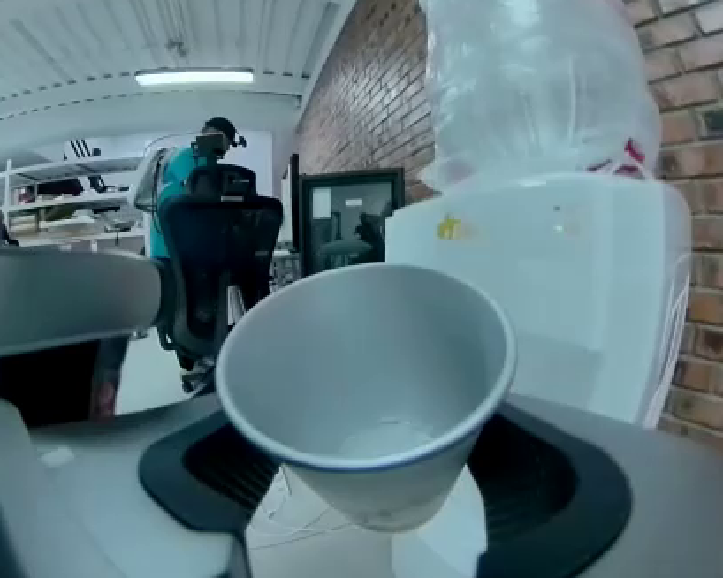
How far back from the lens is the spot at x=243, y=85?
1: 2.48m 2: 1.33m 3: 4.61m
1
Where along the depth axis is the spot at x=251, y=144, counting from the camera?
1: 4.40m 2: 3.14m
2
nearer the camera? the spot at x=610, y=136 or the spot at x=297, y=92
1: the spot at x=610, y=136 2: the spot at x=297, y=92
1
